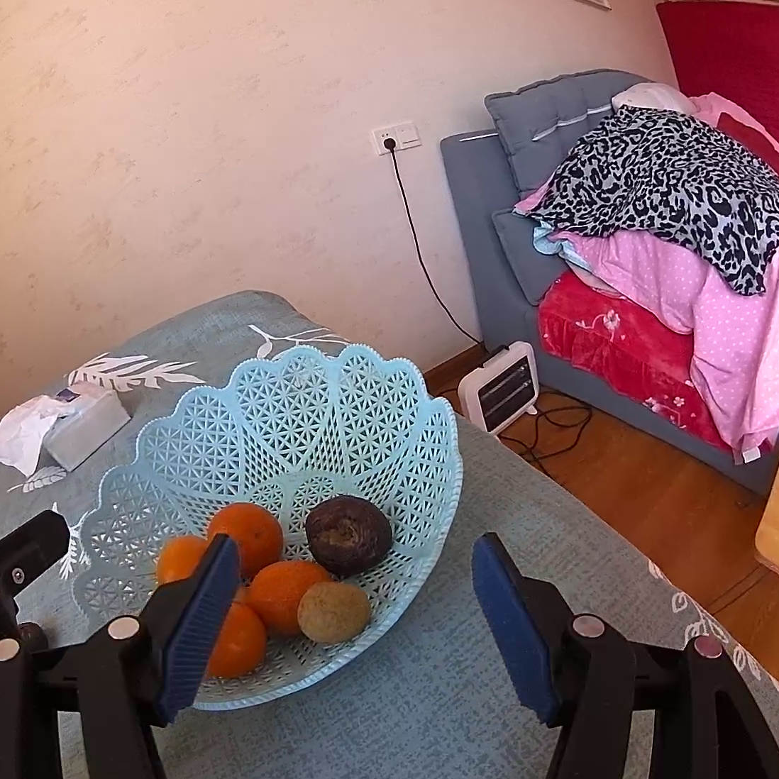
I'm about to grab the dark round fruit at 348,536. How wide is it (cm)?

About 3.9 centimetres.

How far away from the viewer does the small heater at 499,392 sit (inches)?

About 50.4 inches.

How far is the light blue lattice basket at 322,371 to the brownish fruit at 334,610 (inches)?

About 6.2 inches.

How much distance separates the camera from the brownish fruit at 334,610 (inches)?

About 6.0 inches.

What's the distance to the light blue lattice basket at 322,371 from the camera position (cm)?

About 27.0 centimetres.

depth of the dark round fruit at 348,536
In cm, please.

About 19.9 centimetres.

